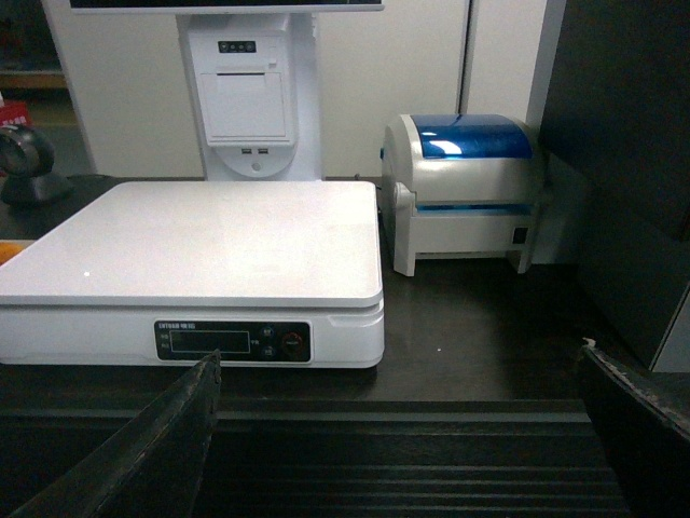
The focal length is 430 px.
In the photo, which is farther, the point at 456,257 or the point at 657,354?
the point at 456,257

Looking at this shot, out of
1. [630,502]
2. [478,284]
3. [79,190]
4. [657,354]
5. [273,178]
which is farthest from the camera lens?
[79,190]

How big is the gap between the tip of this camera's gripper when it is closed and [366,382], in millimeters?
298

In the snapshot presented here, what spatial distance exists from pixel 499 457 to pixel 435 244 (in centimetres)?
23.9

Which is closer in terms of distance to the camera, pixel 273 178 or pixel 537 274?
pixel 537 274

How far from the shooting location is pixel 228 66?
0.559 metres

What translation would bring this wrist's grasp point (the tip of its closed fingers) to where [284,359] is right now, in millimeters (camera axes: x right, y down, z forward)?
(-69, 55, 271)

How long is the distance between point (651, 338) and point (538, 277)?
0.515 ft

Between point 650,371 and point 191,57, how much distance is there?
2.045 ft

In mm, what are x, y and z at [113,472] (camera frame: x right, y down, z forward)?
(-37, 31, 66)

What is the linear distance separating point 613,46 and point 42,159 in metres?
0.841

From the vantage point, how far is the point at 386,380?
392 millimetres

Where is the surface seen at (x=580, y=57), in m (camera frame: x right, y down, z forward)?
(0.212, -0.198, 0.409)

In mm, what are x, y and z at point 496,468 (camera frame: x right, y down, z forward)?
(138, 195, 425)

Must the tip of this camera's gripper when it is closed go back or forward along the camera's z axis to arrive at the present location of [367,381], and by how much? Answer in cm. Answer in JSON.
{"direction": "forward", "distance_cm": 28.9}

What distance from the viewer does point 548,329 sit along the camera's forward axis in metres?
0.454

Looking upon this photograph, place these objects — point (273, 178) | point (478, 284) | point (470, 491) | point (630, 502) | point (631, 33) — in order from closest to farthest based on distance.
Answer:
1. point (630, 502)
2. point (631, 33)
3. point (470, 491)
4. point (478, 284)
5. point (273, 178)

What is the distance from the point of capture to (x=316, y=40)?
1.993ft

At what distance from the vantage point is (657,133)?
0.302m

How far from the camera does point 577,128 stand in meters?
0.420

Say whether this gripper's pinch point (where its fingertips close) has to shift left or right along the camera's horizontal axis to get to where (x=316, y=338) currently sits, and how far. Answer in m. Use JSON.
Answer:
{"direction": "left", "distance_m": 0.041}

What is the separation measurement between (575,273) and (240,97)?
0.485 metres

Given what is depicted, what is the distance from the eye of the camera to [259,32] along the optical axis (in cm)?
54.2

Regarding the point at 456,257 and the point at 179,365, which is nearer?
the point at 179,365

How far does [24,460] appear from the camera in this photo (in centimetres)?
39.7

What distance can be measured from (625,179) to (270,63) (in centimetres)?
43.1

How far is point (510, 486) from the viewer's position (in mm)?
444
